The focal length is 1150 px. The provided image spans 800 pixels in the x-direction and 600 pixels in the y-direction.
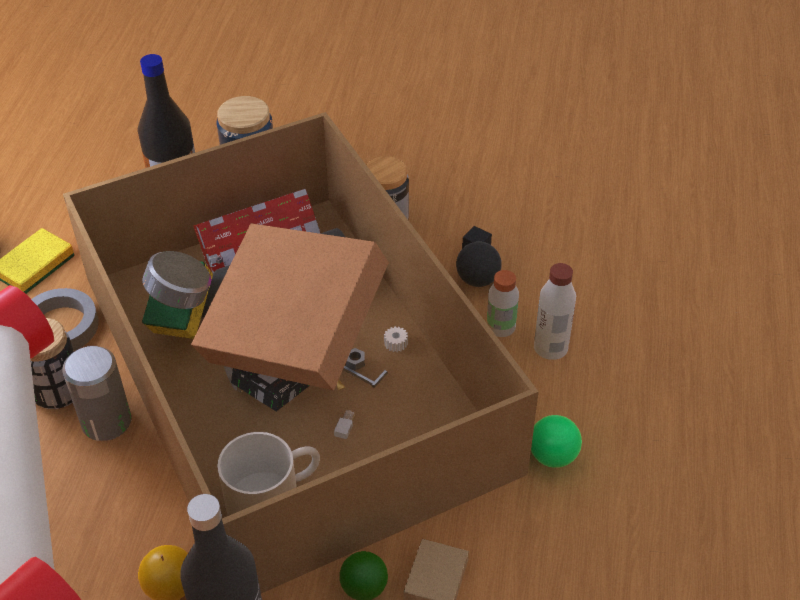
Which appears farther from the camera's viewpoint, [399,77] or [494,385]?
[399,77]

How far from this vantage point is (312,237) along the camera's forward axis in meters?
1.46

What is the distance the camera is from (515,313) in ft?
5.28

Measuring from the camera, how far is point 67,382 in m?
1.43

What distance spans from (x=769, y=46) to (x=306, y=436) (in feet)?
3.93

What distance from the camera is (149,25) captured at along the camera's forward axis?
2.18m

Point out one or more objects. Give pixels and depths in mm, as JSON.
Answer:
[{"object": "bottle", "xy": [503, 304], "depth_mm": 1583}, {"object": "ball", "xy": [556, 441], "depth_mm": 1433}]

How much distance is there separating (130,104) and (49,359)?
0.68 metres

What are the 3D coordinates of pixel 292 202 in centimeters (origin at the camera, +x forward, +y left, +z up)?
(170.5, 15.9, 14.5)

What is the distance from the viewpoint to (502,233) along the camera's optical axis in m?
1.78

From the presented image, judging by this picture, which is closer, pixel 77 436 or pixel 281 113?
pixel 77 436

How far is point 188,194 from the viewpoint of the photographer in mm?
1687

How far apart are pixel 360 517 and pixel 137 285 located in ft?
1.85

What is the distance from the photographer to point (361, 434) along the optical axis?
1.51m

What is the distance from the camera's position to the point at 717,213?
1809 mm

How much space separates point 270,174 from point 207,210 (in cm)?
10.9

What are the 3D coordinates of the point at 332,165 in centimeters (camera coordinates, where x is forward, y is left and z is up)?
(175.0, 10.3, 20.5)
